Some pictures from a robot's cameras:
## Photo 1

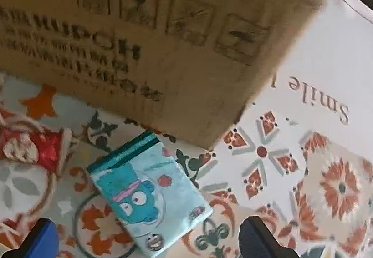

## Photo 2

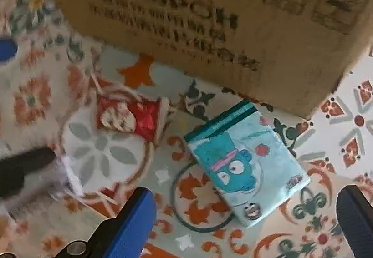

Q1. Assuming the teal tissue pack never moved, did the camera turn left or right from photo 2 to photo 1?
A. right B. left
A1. A. right

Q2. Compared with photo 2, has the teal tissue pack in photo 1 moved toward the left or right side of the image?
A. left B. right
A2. A. left

